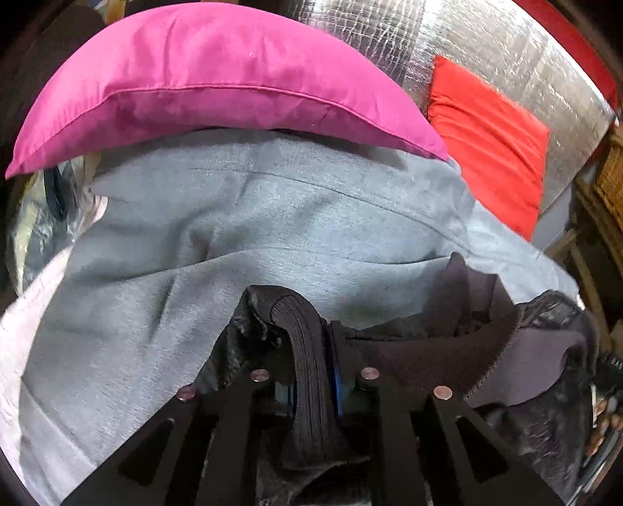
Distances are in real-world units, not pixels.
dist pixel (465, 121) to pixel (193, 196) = 53 cm
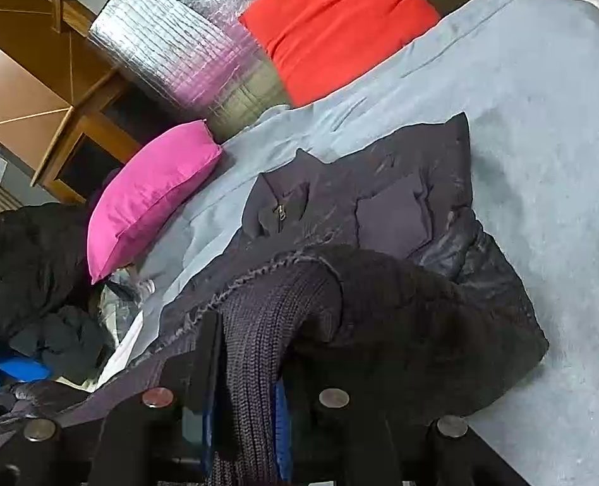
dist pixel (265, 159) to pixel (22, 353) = 70 cm
